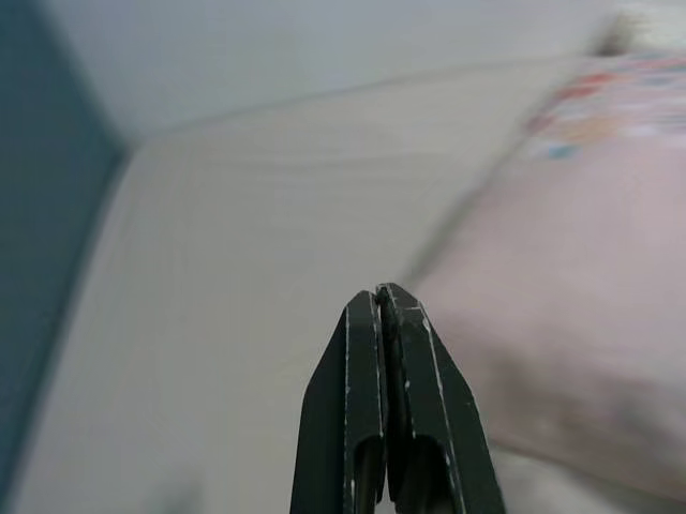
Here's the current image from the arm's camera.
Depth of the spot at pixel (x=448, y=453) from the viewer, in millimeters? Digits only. 63
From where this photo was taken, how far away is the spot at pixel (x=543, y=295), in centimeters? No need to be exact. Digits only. 34
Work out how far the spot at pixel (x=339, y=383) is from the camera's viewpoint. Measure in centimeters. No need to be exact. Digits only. 8
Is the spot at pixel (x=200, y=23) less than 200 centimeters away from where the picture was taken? yep
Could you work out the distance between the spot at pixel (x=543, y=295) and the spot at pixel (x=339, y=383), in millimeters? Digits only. 300
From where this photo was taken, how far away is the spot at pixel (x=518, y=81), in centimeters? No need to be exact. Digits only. 85
